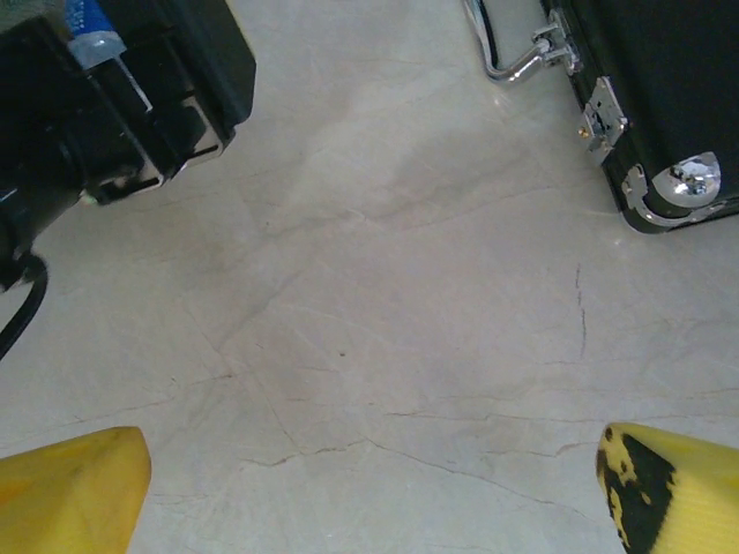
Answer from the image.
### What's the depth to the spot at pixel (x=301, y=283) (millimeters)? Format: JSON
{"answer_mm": 252}

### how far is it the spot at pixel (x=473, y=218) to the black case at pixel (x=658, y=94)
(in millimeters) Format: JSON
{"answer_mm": 96}

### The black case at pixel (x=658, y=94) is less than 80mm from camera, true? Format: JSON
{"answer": false}

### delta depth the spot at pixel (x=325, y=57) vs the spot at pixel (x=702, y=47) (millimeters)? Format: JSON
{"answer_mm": 114}

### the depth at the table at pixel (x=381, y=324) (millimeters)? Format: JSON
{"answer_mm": 238}

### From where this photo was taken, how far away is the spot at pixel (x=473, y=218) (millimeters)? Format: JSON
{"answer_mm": 240}

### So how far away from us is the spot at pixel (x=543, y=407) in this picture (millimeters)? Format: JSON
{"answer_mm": 214}

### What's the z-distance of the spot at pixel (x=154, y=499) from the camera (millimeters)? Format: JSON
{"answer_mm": 243}

